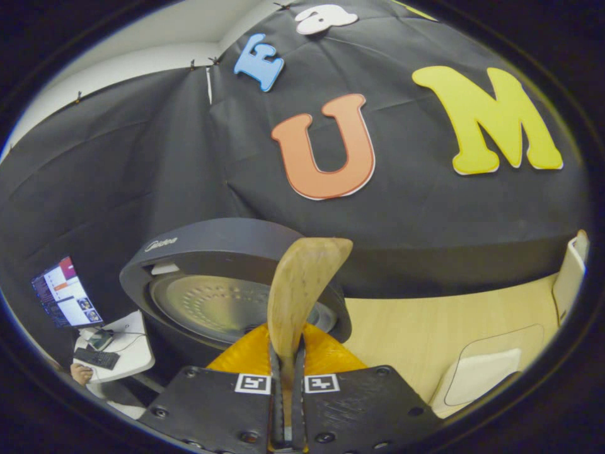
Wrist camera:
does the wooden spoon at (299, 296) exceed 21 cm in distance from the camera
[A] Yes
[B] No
[B] No
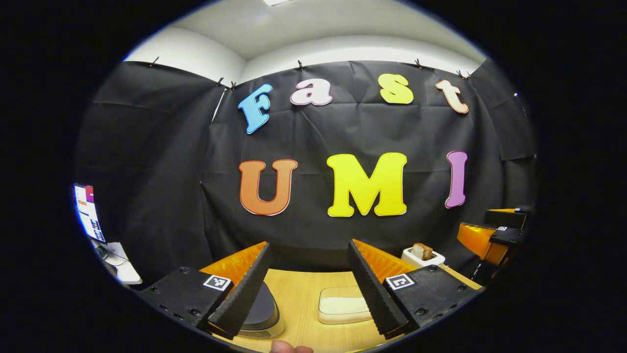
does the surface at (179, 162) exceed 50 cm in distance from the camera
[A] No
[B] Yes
[B] Yes
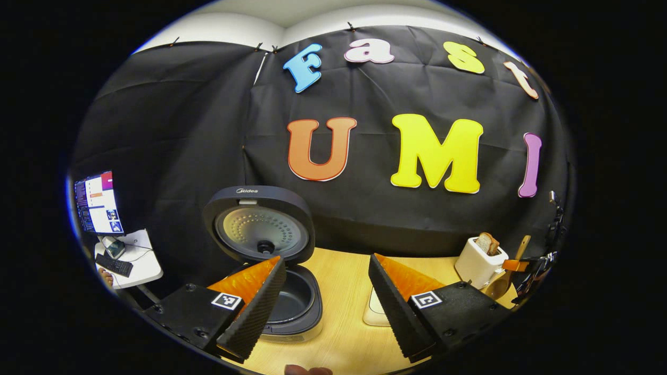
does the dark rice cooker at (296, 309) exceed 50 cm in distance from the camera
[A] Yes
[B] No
[B] No
